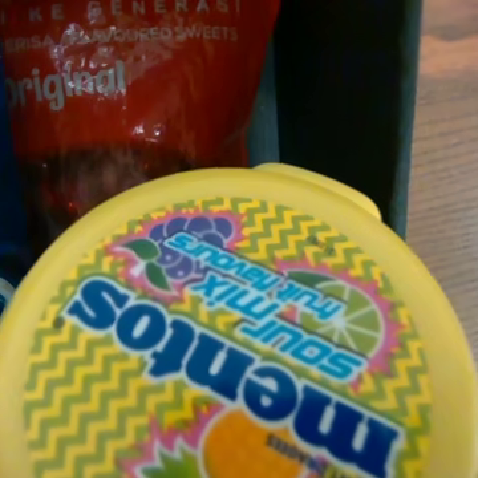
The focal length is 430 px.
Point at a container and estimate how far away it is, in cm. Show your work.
Position in the image: (231, 339)
Edges: (2, 322), (458, 320)
Apparent size = √((458 - 2)² + (322 - 320)²) = 456 px
True size ≈ 6.9 cm
Distance from the camera = focal length × true size / apparent size = 430 × 6.9 / 456 = 6.5 cm
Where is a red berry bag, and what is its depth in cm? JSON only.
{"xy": [133, 72], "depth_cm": 9.5}
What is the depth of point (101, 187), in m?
0.098
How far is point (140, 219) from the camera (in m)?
0.071
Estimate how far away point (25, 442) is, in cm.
5.7
